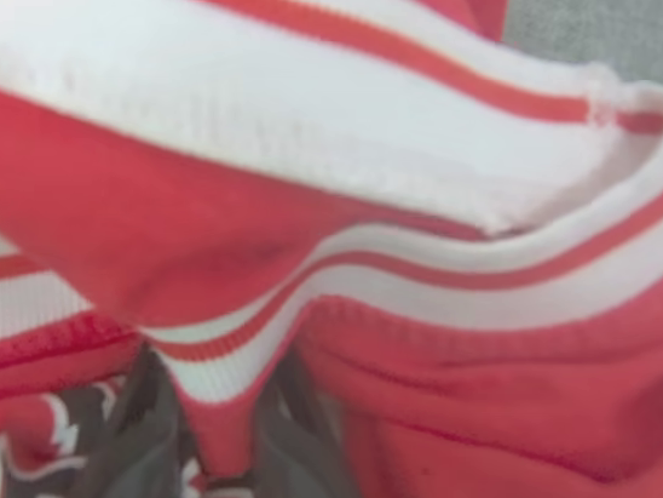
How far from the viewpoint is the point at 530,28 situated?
0.467 feet

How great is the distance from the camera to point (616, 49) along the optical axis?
5.69 inches

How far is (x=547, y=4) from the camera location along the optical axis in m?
0.145

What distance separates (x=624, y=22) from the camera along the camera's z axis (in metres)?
0.147
